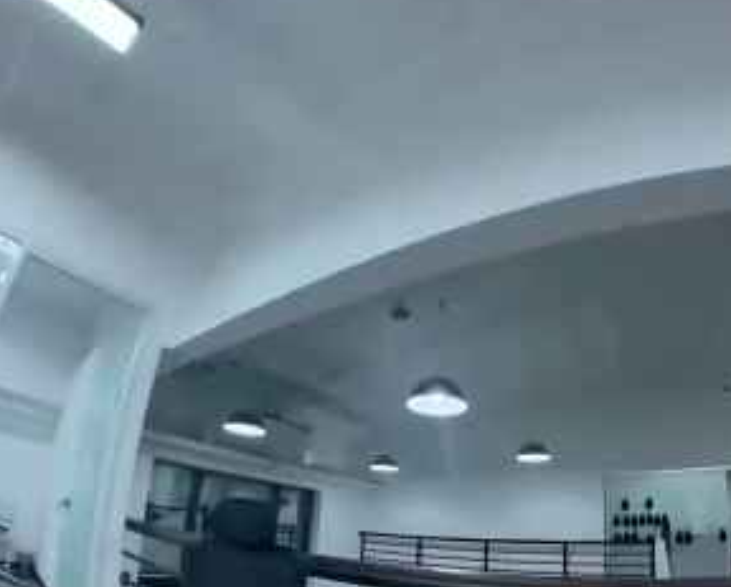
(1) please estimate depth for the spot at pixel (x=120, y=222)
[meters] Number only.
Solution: 2.91
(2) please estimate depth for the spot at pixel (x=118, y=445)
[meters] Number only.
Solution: 2.34
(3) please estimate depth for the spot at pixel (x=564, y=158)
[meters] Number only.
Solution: 1.43
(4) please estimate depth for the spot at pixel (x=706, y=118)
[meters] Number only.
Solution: 1.14
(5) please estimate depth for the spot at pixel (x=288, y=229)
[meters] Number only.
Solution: 2.48
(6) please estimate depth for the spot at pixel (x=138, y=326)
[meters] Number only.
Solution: 2.88
